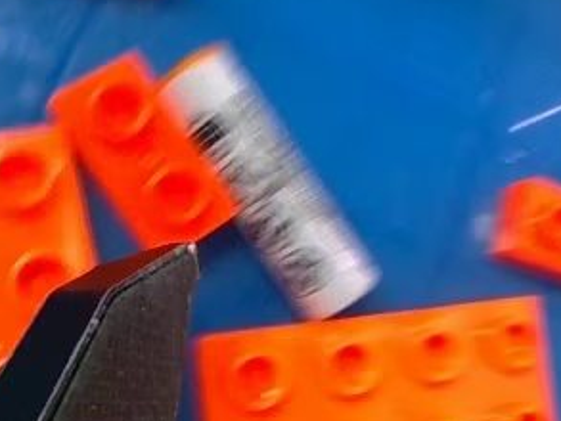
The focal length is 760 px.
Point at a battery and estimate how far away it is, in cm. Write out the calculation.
Location: (270, 182)
Opposite edges: (190, 66), (347, 306)
Apparent size = sqrt((347 - 190)^2 + (306 - 66)^2) = 287 px
Physical size ≈ 5.1 cm
Depth = focal length * physical size / apparent size = 760 * 5.1 / 287 = 13.5 cm
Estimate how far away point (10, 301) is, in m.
0.111
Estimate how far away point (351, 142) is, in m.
0.154
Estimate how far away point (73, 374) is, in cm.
6.8
